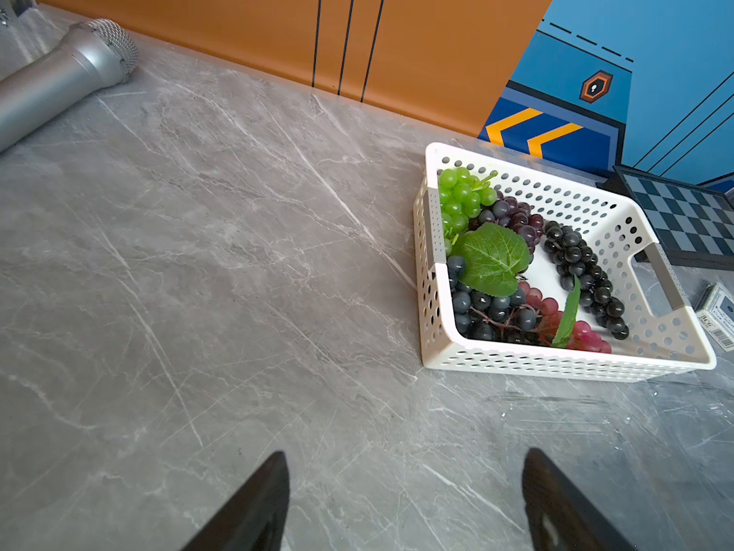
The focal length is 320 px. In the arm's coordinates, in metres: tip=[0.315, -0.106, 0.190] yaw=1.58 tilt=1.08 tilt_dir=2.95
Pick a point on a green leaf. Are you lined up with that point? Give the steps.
Green leaf: pixel (491, 247)
Spot straight below the gripper: (325, 492)
Gap right in the picture ≈ 0.121 m
Gap up in the picture ≈ 0.186 m
Picture right, in the arm's axes = (cos(yaw), sin(yaw)) = (cos(1.58), sin(1.58)) = (-0.009, 1.000)
Picture up, in the arm's axes = (-sin(yaw), cos(yaw)) = (-1.000, -0.009)
Move = gap right × picture right + gap up × picture up = 0.121 × (-0.009, 1.000) + 0.186 × (-1.000, -0.009) = (-0.187, 0.119) m
New position = tip + move = (0.315, -0.106) + (-0.187, 0.119) = (0.128, 0.013) m
Distance to move = √((-0.187)² + 0.119²) = 0.222 m
Lined up (within 0.02 m)? 0.222 ≥ 0.02, so no
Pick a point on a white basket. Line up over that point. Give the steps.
White basket: pixel (667, 346)
Spot straight below the gripper: (325, 492)
Gap right in the picture ≈ 0.341 m
Gap up in the picture ≈ 0.128 m
Picture right, in the arm's axes = (cos(yaw), sin(yaw)) = (cos(1.58), sin(1.58)) = (-0.009, 1.000)
Picture up, in the arm's axes = (-sin(yaw), cos(yaw)) = (-1.000, -0.009)
Move = gap right × picture right + gap up × picture up = 0.341 × (-0.009, 1.000) + 0.128 × (-1.000, -0.009) = (-0.131, 0.340) m
New position = tip + move = (0.315, -0.106) + (-0.131, 0.340) = (0.184, 0.234) m
Distance to move = √((-0.131)² + 0.340²) = 0.364 m
Lined up already (within 0.02 m)? 0.364 ≥ 0.02, so no
